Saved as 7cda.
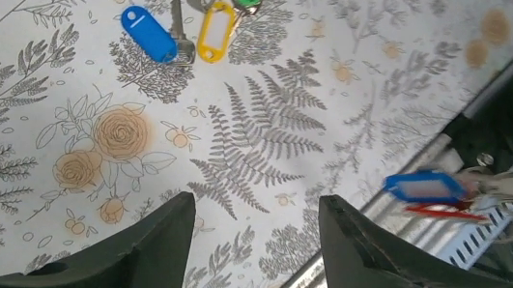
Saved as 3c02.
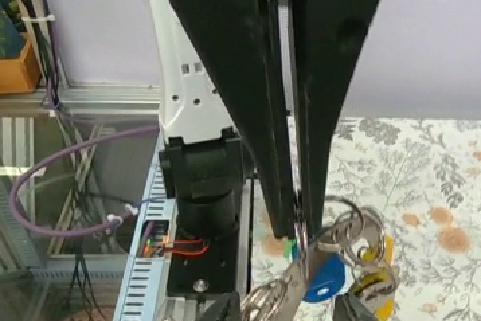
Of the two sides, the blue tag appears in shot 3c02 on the right.
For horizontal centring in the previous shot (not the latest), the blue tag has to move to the right.
